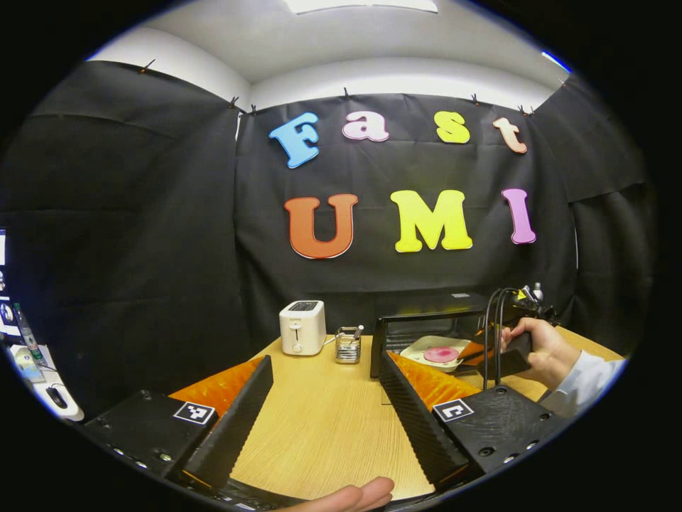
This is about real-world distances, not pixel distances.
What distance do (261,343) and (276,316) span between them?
0.617 feet

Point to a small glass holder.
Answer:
(347, 344)

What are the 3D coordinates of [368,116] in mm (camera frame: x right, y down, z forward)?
(148, -779, 918)

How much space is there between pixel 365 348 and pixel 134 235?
0.859 metres

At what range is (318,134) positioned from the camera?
94.1 cm

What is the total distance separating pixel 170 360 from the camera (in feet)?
1.827

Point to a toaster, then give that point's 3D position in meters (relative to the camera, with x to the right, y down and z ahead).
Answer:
(301, 326), at (-0.109, 0.227, 0.607)

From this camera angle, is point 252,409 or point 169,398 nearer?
point 169,398

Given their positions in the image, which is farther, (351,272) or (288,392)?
(351,272)

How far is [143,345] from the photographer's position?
48.0 cm

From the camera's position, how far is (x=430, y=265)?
2.757ft

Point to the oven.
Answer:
(424, 323)

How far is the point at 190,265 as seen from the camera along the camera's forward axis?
2.279ft

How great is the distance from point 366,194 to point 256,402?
91.5 centimetres

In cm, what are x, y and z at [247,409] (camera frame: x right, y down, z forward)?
(-4.5, 8.7, 8.2)

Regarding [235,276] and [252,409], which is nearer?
[252,409]

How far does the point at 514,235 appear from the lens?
75.8 centimetres

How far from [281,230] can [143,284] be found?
607 millimetres

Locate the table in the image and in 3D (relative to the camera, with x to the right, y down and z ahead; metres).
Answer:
(322, 427), at (-0.027, 0.349, 0.298)

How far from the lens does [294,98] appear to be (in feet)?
3.360

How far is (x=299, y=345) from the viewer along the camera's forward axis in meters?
0.607
